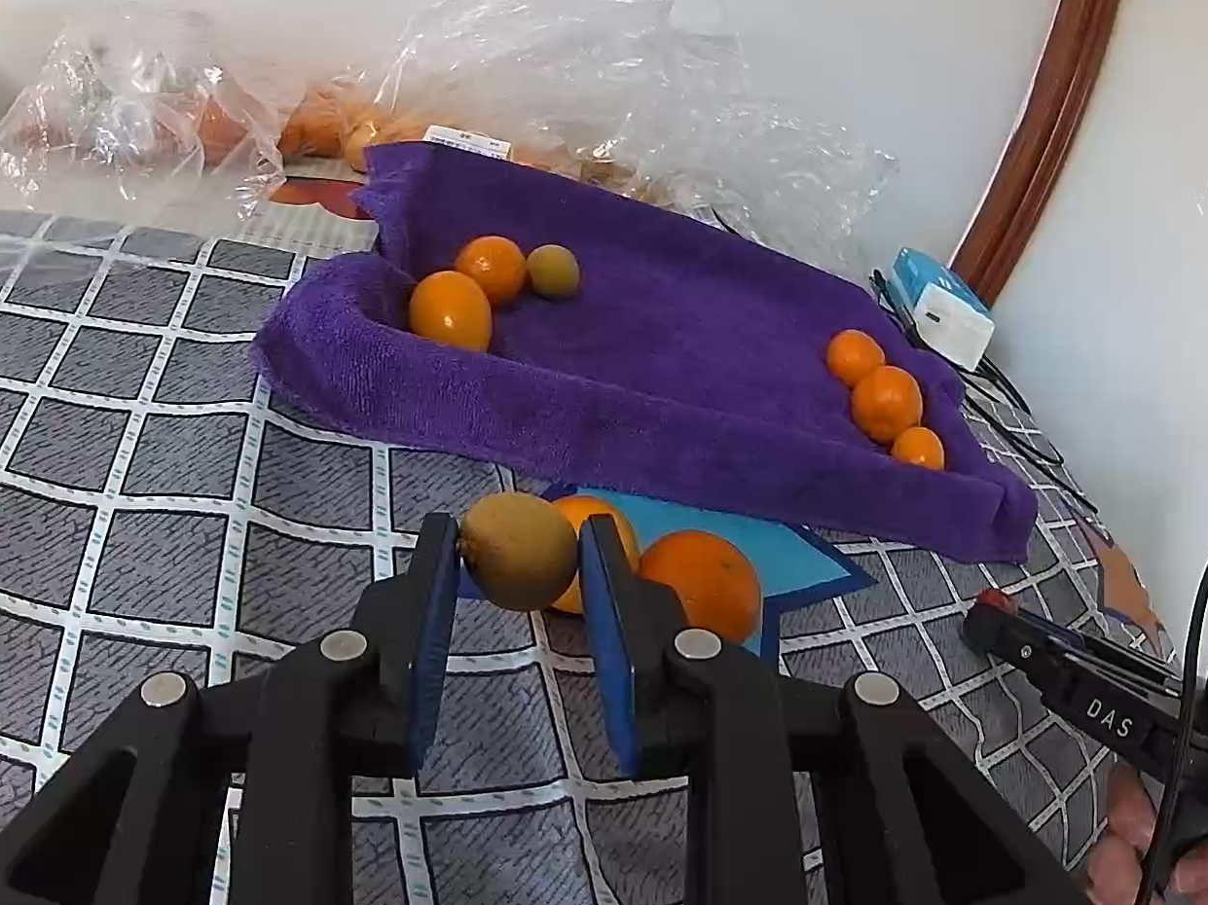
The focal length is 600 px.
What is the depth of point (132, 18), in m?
0.258
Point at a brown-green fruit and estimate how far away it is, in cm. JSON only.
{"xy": [518, 539], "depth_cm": 11.0}
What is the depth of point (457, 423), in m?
0.190
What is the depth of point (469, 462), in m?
0.197
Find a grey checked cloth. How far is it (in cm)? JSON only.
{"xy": [20, 495], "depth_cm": 12.7}
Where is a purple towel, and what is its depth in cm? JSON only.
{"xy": [680, 381], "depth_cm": 26.8}
